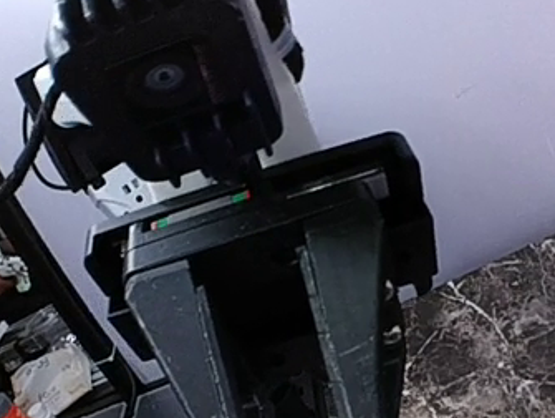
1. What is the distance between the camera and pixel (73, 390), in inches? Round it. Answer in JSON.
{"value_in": 34}
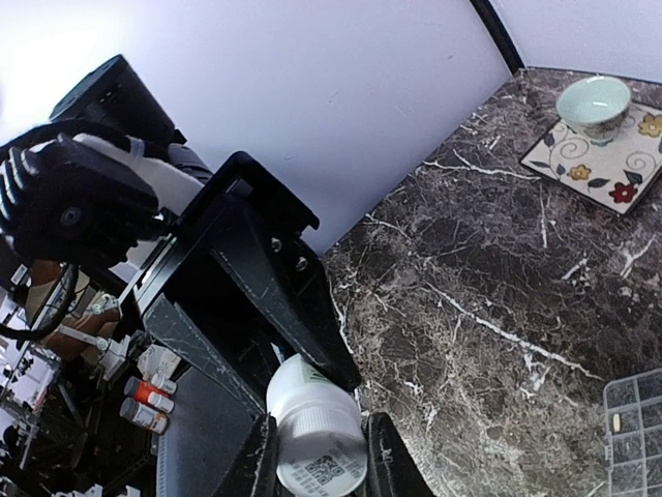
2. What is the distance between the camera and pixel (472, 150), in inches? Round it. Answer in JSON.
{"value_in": 24}
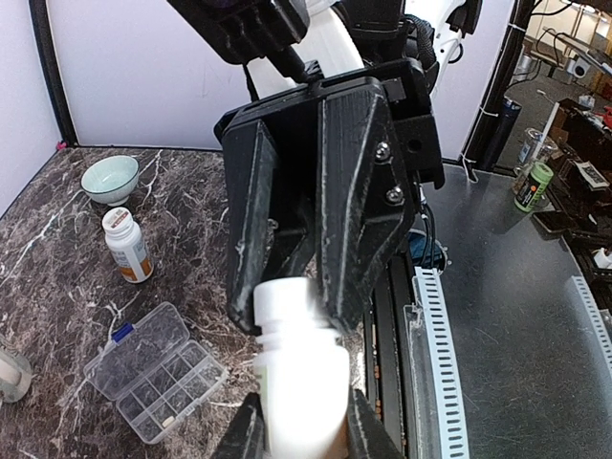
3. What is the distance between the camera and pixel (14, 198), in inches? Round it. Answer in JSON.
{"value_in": 21}
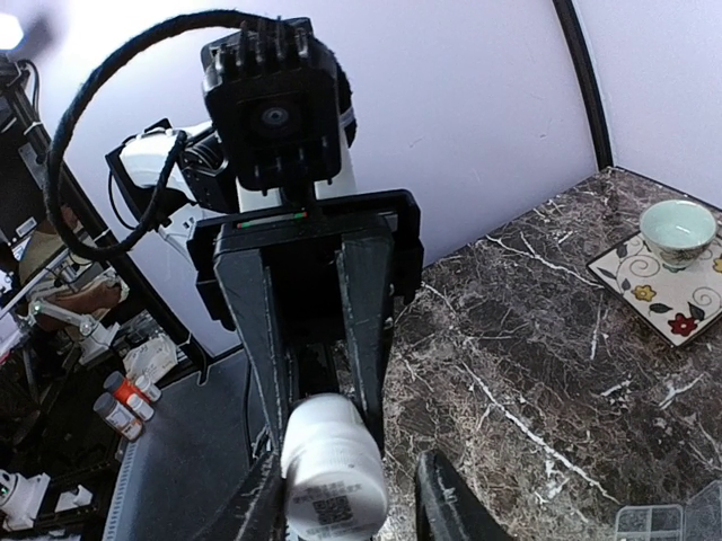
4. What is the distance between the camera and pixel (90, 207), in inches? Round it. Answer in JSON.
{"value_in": 24}
